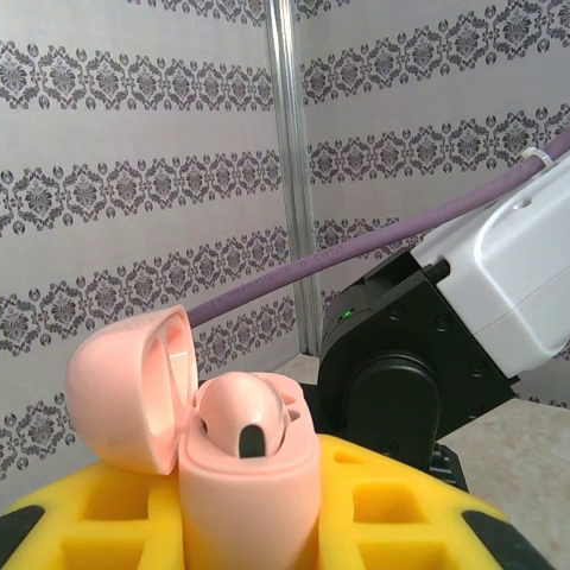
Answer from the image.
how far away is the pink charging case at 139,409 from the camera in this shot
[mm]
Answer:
About 64 millimeters from the camera.
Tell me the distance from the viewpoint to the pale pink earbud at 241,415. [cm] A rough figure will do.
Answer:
6 centimeters, roughly.
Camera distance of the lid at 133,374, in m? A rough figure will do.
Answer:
Looks like 0.06 meters.
